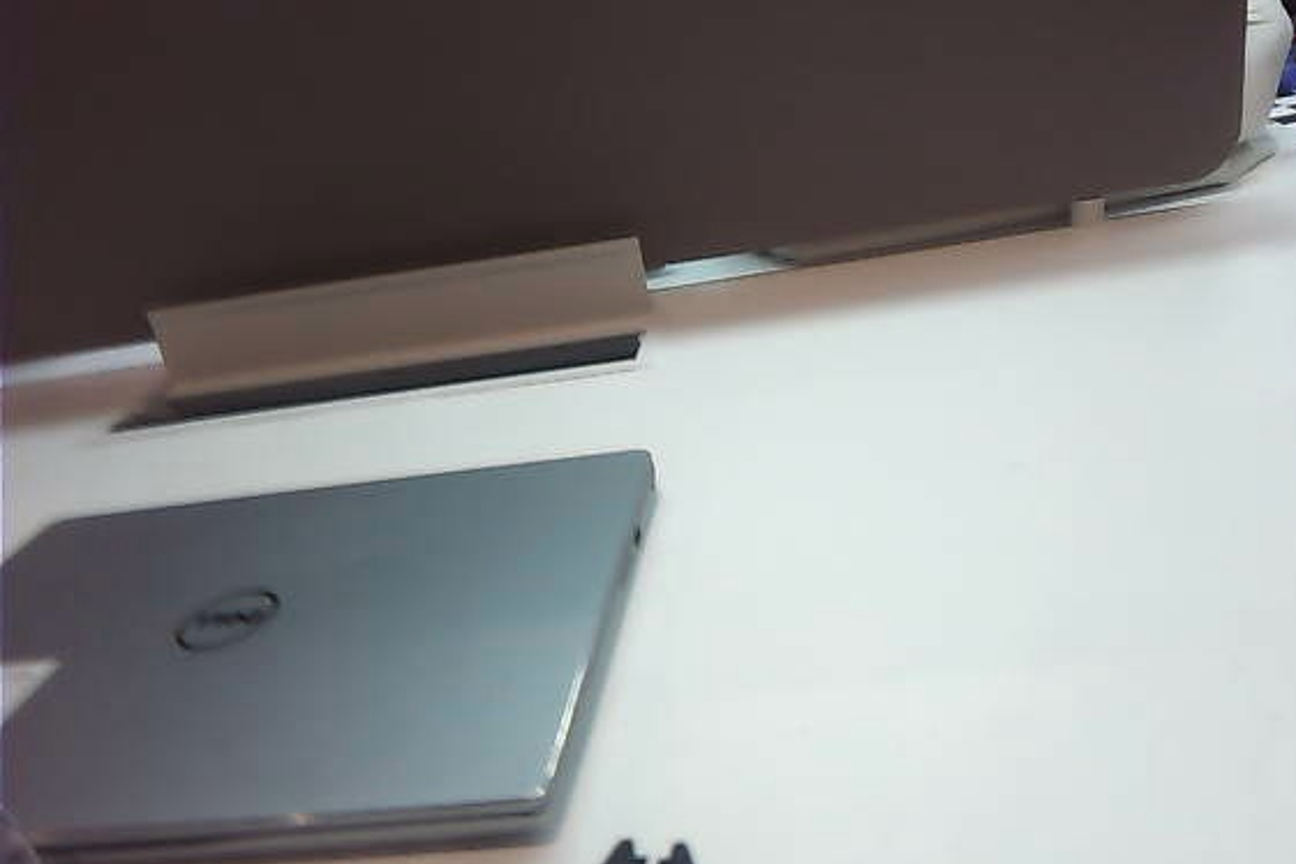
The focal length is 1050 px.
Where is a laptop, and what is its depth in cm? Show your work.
Location: (356, 666)
Edges: (18, 704), (611, 641)
Size in pixels = sqrt((611 - 18)^2 + (704 - 641)^2) = 596 px
Real size ≈ 22.9 cm
Depth = focal length * real size / size in pixels = 1050 * 22.9 / 596 = 40.3 cm
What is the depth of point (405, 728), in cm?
35.3
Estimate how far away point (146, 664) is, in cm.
41.3
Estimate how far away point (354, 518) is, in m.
0.495
